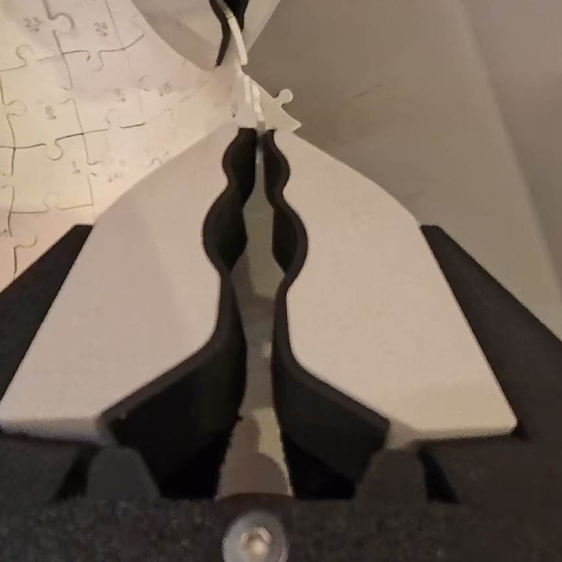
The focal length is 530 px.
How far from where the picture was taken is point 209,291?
82 millimetres

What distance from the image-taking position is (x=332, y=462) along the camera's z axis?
80 millimetres

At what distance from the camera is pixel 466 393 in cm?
7.2

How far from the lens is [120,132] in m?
0.177

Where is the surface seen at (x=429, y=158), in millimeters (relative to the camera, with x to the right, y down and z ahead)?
(61, -52, 212)

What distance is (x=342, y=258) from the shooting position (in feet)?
0.292

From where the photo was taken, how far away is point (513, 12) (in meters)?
0.229

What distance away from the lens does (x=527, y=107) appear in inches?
8.70

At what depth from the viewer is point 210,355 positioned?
74 millimetres

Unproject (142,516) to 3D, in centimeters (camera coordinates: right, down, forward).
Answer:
(-1.3, 2.2, 5.6)

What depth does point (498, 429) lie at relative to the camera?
6.9 cm
